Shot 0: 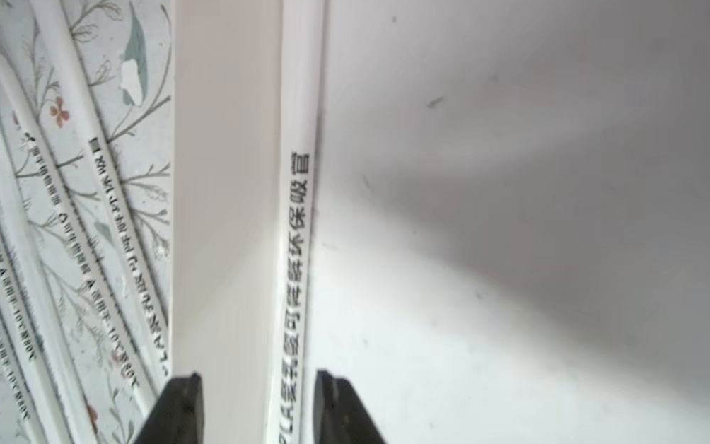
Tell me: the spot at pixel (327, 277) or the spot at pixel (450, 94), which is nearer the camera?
The spot at pixel (450, 94)
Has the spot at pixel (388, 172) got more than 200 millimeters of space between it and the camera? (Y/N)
N
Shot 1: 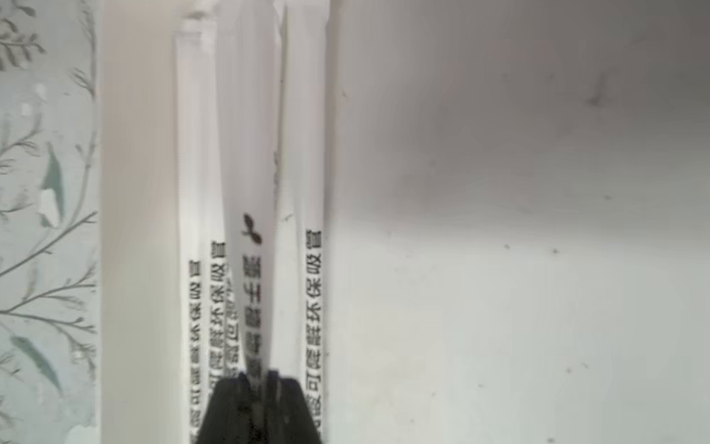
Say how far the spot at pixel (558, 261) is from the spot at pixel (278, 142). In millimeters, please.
94 millimeters
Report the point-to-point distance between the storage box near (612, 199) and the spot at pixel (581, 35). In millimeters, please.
46 millimeters
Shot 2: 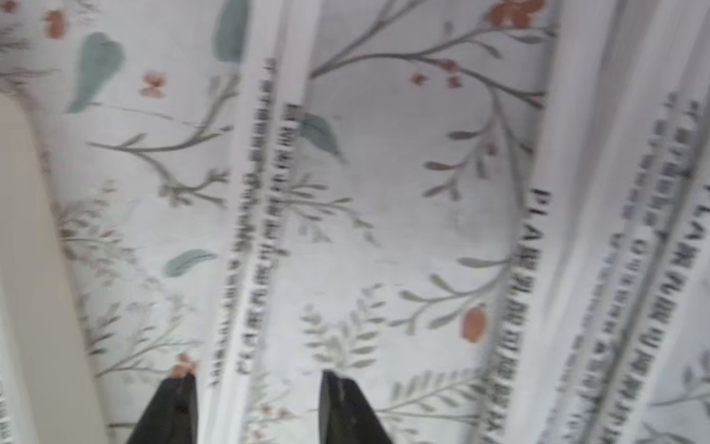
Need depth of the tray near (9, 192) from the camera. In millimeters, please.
149 millimeters
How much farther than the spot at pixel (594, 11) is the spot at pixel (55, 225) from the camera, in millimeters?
24 millimeters
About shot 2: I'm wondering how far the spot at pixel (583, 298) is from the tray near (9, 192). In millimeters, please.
190 millimeters
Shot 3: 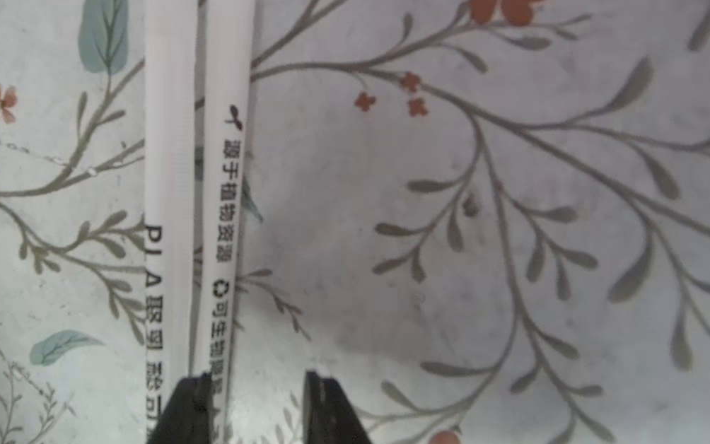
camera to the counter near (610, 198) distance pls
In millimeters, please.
105 millimeters
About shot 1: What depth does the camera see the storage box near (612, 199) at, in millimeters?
160 millimeters
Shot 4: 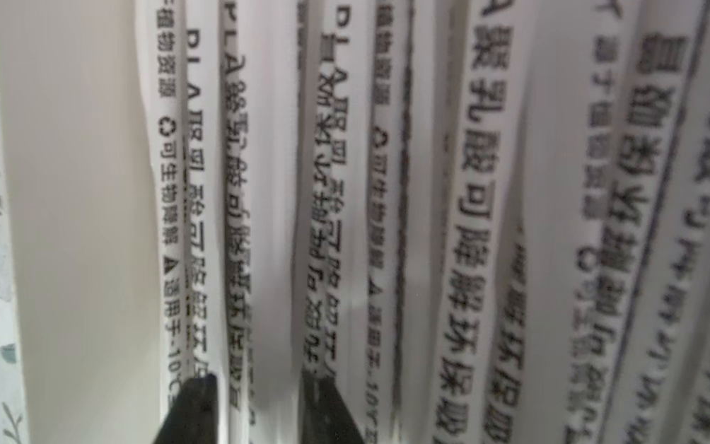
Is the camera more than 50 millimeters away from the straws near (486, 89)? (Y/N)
Y
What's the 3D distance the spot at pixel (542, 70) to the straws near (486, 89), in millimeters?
9 millimeters
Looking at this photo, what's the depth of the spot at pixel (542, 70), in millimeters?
89 millimeters
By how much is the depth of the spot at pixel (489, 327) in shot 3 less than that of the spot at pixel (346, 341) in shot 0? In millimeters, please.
38 millimeters
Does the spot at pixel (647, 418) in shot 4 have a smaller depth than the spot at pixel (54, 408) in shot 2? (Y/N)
Y
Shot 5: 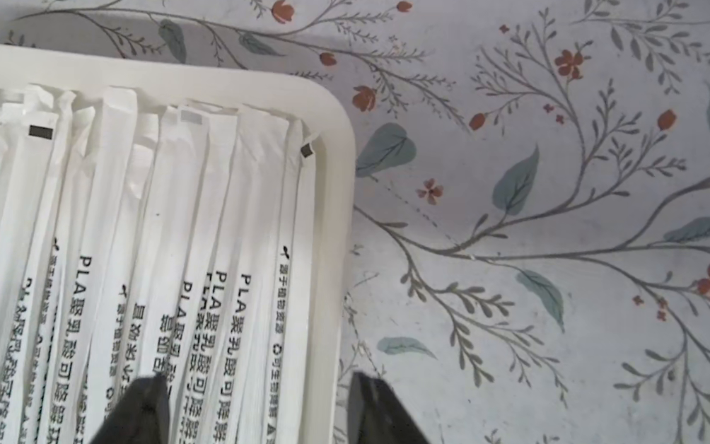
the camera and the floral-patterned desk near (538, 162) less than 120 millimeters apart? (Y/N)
N
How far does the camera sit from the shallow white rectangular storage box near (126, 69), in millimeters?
188 millimeters
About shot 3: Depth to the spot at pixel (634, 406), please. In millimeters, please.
114 millimeters
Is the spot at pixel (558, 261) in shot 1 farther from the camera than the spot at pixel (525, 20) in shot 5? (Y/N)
N
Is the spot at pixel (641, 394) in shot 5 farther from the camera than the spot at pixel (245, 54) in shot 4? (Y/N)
Y
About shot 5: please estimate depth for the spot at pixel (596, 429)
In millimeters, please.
238 millimeters
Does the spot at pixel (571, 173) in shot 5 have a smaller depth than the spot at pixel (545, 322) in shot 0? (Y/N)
N
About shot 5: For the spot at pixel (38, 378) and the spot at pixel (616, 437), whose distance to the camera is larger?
The spot at pixel (616, 437)
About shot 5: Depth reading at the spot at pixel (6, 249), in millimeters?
193 millimeters
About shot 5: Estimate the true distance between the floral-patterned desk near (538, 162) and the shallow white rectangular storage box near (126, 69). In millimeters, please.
190 millimeters
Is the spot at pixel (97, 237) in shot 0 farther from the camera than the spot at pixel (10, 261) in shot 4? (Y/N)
Y
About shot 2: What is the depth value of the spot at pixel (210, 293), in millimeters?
175 millimeters
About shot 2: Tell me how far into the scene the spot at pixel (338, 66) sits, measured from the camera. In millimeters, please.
157 millimeters
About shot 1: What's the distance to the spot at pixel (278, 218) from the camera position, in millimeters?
173 millimeters
